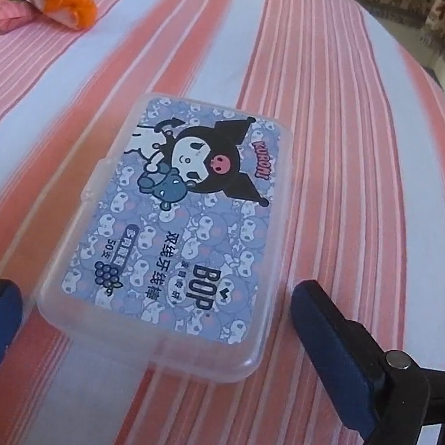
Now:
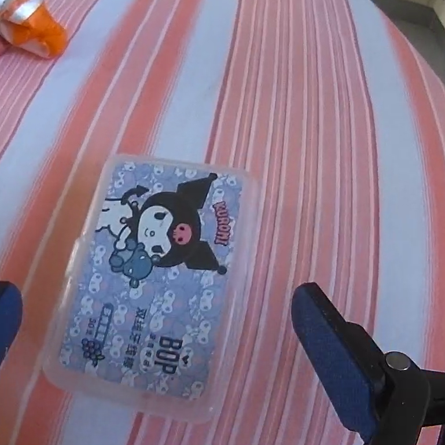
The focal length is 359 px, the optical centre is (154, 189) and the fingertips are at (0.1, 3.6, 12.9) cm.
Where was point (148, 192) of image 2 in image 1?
[184, 125]
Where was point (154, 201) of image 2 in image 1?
[190, 132]
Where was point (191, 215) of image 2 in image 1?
[229, 149]
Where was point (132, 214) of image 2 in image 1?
[166, 141]
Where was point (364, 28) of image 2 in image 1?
[380, 47]
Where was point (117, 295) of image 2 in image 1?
[144, 217]
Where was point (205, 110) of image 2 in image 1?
[230, 90]
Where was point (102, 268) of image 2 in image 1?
[128, 188]
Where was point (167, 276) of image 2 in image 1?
[204, 203]
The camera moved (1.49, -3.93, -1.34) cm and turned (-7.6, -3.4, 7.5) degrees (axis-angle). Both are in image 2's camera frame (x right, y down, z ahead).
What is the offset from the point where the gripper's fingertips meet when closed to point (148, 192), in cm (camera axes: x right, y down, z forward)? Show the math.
Same point in image 1: (184, 125)
Lens distortion: small
Corrected for the turn = (184, 125) rotated by (7.6, 3.4, -7.5) degrees = (195, 69)
Shift in y = 69 − 192 = -123 px
Pixels from centre = 69 − 189 = -120 px
Depth = (focal length × move down − pixels from centre × move ahead) ÷ shift = (359 × (-3.93) − (-120) × (-1.34)) ÷ (-123) = (-1410.87 − 160.8) ÷ (-123) = -1571.67 ÷ (-123) = 12.8 cm
Right of the camera = (x − centre x) × depth ÷ focal length = (148 − 154) × 12.8 ÷ 359 = -0.2 cm
Down from the camera = (y − centre y) × depth ÷ focal length = (192 − 189) × 12.8 ÷ 359 = 0.1 cm
From the fingertips = (right, down, depth) − fingertips = (-0.2, 0.1, 12.8) − (0.1, 3.6, 12.9) = (-0.3, -3.5, -0.1) cm
Between the fingers? no
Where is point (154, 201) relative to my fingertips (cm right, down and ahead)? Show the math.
Same point in image 1: (190, 132)
Lens distortion: small
Corrected for the turn = (190, 132) rotated by (7.6, 3.4, -7.5) degrees = (202, 75)
Shift in y = 75 − 201 = -126 px
Pixels from centre = 75 − 189 = -114 px
Depth = (focal length × move down − pixels from centre × move ahead) ÷ shift = (359 × (-3.93) − (-114) × (-1.34)) ÷ (-126) = (-1410.87 − 152.76) ÷ (-126) = -1563.63 ÷ (-126) = 12.4 cm
Right of the camera = (x − centre x) × depth ÷ focal length = (154 − 154) × 12.4 ÷ 359 = 0.0 cm
Down from the camera = (y − centre y) × depth ÷ focal length = (201 − 189) × 12.4 ÷ 359 = 0.4 cm
From the fingertips = (right, down, depth) − fingertips = (0.0, 0.4, 12.4) − (0.1, 3.6, 12.9) = (-0.1, -3.2, -0.5) cm
Between the fingers? no
